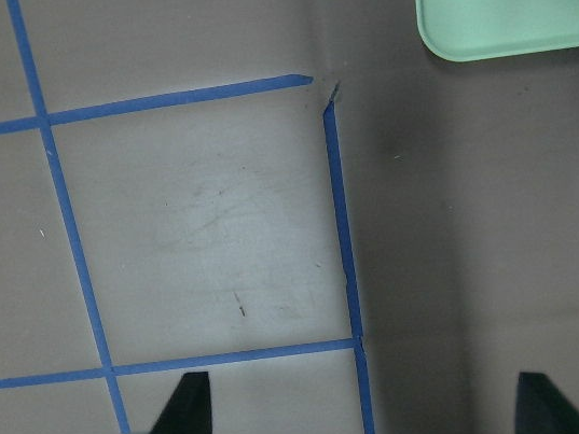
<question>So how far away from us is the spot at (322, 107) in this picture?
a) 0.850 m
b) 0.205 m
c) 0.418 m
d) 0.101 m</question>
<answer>c)</answer>
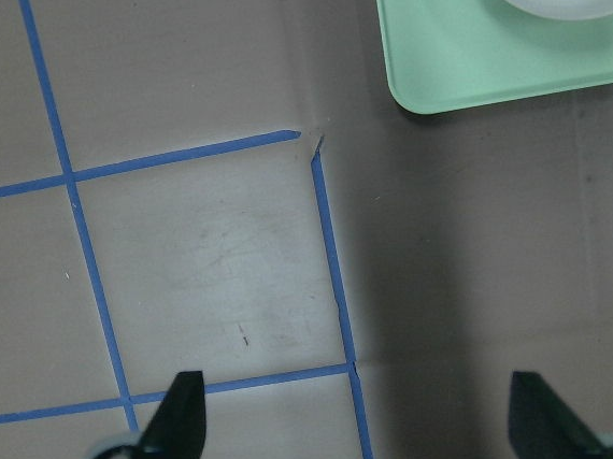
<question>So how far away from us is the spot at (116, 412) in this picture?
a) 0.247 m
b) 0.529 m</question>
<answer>b)</answer>
